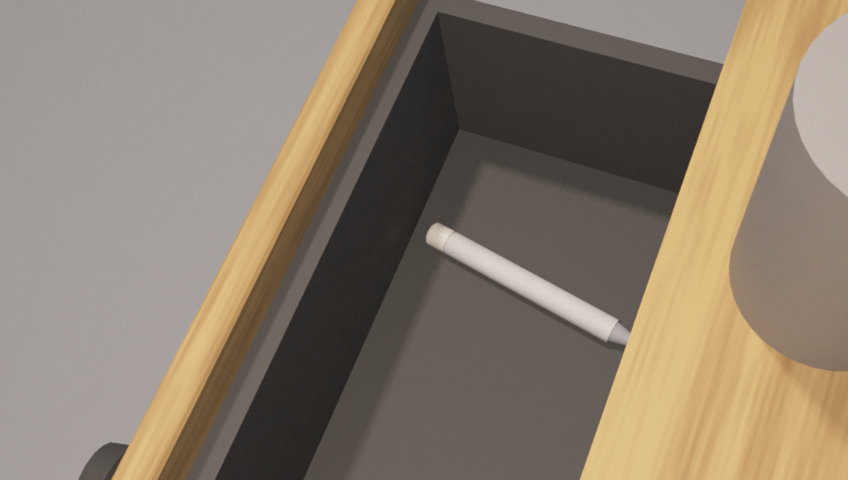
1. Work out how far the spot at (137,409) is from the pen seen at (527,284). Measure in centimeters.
They're about 37.0 centimeters apart.
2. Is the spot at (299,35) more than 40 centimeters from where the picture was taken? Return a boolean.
true
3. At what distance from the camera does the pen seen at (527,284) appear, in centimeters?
The pen seen at (527,284) sits about 37.3 centimeters away.
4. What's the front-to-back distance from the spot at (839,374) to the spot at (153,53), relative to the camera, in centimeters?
Close to 52.9 centimeters.
